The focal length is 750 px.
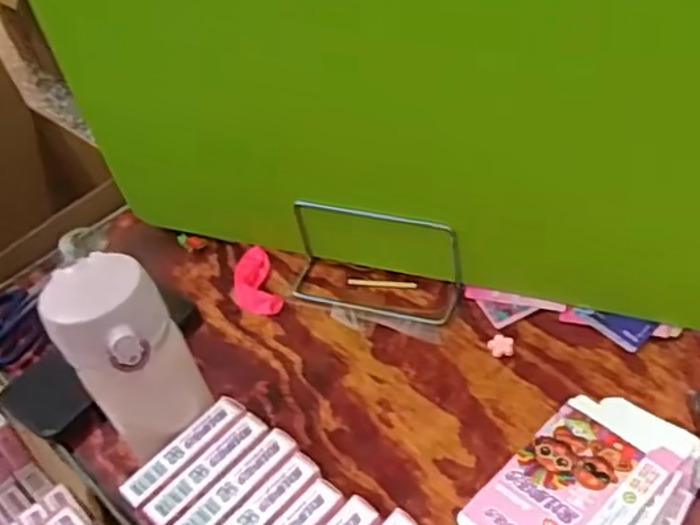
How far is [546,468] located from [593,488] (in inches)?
1.30

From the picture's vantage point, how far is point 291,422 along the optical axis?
0.597m

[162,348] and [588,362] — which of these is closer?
[162,348]

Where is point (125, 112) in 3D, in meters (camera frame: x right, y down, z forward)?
(-0.210, -0.141, 0.726)

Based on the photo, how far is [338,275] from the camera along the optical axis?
2.308 ft

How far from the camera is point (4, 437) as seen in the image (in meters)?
0.740

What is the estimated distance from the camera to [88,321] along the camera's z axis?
1.466 feet

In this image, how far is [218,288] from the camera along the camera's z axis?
2.361ft

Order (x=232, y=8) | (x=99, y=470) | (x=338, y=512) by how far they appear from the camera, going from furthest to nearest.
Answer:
(x=232, y=8), (x=99, y=470), (x=338, y=512)

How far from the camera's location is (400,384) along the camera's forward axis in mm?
609

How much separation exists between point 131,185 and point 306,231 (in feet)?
0.635

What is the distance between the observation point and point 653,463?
0.481m

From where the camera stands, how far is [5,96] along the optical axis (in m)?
1.229

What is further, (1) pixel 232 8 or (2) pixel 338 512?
(1) pixel 232 8

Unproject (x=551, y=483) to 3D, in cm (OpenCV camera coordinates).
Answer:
(13.4, 14.7, 48.5)

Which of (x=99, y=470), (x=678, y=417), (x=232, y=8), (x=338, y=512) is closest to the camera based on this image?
(x=338, y=512)

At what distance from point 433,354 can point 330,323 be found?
3.85 inches

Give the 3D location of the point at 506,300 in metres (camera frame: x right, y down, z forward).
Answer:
(0.137, 0.033, 0.644)

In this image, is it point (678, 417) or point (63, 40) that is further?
point (63, 40)

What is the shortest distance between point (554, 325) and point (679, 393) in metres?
0.114

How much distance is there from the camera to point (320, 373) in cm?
63.0

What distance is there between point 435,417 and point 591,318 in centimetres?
15.5

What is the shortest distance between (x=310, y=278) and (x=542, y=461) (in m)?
0.292
